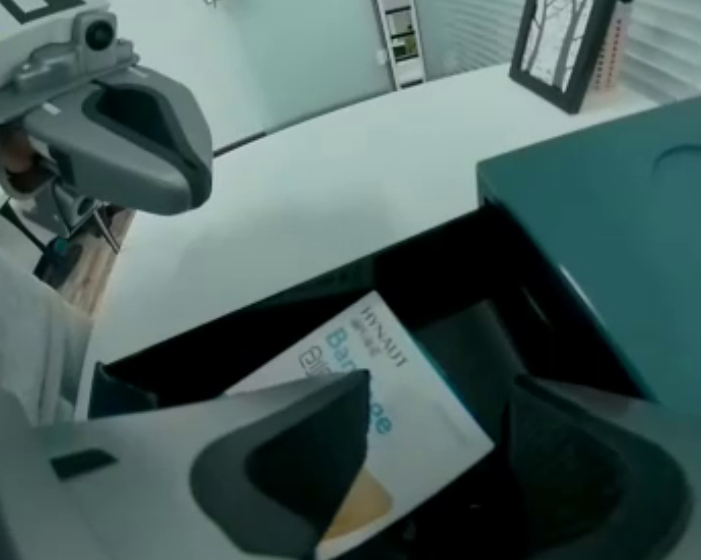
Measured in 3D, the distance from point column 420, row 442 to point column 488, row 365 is 2.3 inches.
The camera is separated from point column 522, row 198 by 4.0 inches.
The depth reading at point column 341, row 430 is 3.4 inches.
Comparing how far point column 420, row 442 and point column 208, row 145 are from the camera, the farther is point column 208, row 145.
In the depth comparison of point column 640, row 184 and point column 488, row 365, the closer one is point column 640, row 184.
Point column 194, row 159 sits 5.6 inches from the camera.
